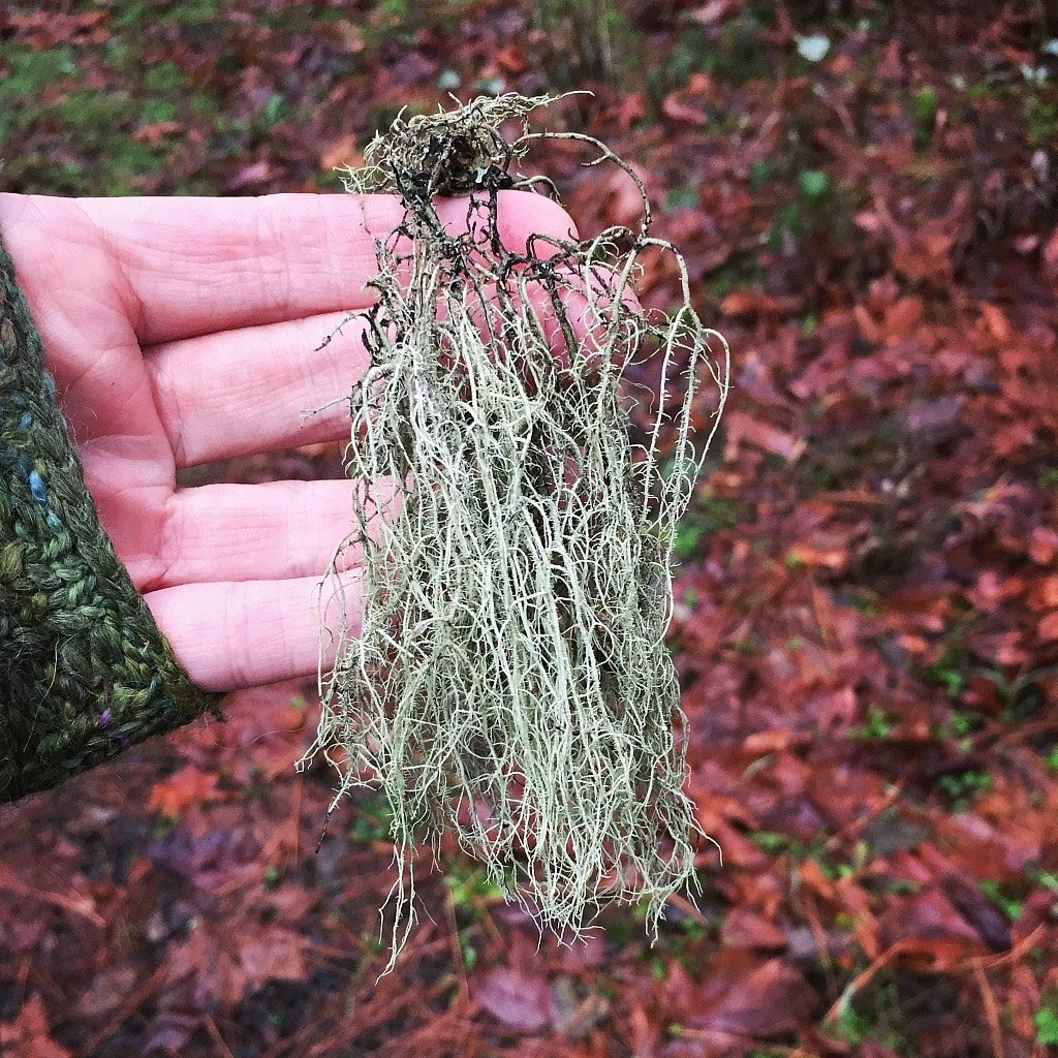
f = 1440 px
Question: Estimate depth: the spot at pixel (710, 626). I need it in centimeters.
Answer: Approx. 81.6cm

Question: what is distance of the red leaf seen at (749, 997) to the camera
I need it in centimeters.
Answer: Approx. 71.6cm

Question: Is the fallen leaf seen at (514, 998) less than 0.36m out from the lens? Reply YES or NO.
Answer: NO

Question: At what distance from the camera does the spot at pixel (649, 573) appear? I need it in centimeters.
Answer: Approx. 60.9cm

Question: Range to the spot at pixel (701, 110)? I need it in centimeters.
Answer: Approx. 97.7cm

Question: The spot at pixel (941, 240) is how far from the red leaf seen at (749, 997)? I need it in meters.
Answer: Approx. 0.468m

